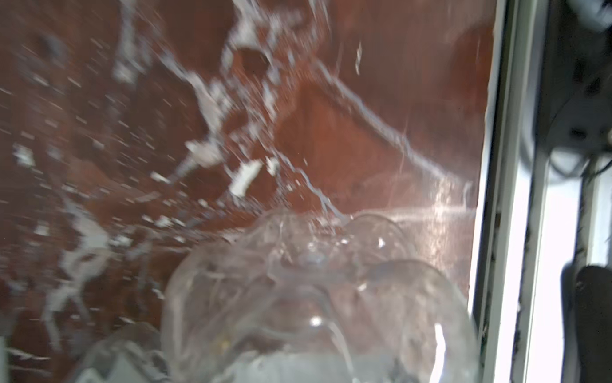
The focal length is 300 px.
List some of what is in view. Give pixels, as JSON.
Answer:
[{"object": "clear bottle", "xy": [321, 334]}]

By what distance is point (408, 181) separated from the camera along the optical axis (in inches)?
7.54

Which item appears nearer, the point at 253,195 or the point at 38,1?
the point at 253,195

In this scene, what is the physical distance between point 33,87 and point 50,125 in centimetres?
2.9

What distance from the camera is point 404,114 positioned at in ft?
0.642

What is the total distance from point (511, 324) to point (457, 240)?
0.058m

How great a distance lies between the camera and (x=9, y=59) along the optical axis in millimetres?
218

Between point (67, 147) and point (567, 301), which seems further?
point (67, 147)

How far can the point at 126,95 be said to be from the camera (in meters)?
0.210

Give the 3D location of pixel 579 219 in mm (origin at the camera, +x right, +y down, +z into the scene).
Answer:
(167, 16, 181)

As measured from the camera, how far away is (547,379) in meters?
0.174

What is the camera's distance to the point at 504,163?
0.191 meters

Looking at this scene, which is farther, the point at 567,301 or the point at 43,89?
the point at 43,89

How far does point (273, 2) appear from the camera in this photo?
0.685ft

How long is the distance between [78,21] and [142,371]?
22.3cm

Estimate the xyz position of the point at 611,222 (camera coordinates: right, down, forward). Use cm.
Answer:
(18.4, 1.8, 17.8)

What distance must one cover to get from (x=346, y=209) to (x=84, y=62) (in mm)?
206

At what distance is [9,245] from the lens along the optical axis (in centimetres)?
20.6
